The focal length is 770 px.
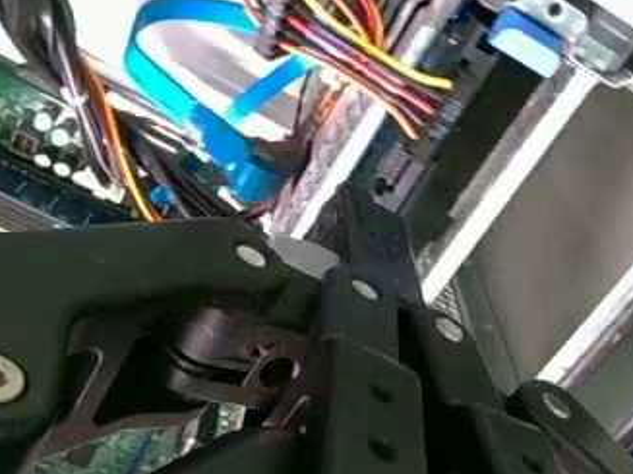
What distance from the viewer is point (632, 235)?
24.5 centimetres

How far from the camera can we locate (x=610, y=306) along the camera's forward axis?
0.669 ft

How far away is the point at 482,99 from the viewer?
0.195m

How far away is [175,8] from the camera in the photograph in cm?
21.2

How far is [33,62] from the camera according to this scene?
269mm

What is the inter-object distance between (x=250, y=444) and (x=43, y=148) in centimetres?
28.5

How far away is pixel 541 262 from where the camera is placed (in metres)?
0.297

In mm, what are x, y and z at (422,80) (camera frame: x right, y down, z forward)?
(26, -37, 188)

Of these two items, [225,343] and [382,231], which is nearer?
[225,343]

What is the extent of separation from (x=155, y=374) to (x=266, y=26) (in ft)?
0.359

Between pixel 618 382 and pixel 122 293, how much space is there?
15.8cm

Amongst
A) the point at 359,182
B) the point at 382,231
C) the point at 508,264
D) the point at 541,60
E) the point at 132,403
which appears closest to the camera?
the point at 132,403

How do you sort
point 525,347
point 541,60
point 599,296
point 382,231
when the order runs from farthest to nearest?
point 525,347
point 599,296
point 541,60
point 382,231

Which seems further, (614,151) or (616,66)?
(614,151)

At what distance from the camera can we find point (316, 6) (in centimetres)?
18.9

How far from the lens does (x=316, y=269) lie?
0.131 m

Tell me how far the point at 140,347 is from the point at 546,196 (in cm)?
24.2

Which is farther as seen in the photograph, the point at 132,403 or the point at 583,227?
the point at 583,227

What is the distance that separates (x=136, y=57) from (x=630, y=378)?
0.498ft

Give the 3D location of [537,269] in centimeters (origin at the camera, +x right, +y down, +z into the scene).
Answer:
(8.5, 1.3, 29.8)

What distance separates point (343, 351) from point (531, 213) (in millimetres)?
242

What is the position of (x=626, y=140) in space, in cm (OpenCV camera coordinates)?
(11.0, -3.4, 27.6)

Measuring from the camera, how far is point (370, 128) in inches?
8.06
